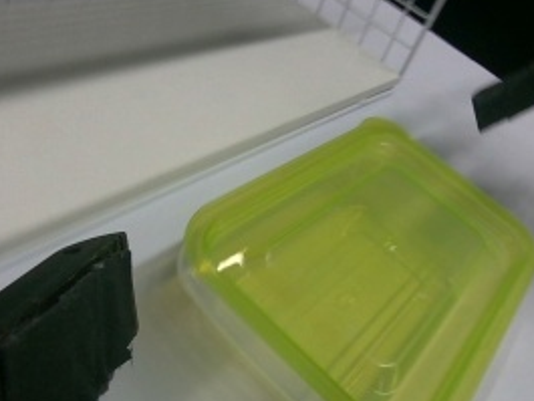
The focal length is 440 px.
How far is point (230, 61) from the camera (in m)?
0.291
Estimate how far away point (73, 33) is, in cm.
25.1
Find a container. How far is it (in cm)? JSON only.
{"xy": [359, 262], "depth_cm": 23.7}
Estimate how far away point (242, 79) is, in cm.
28.3
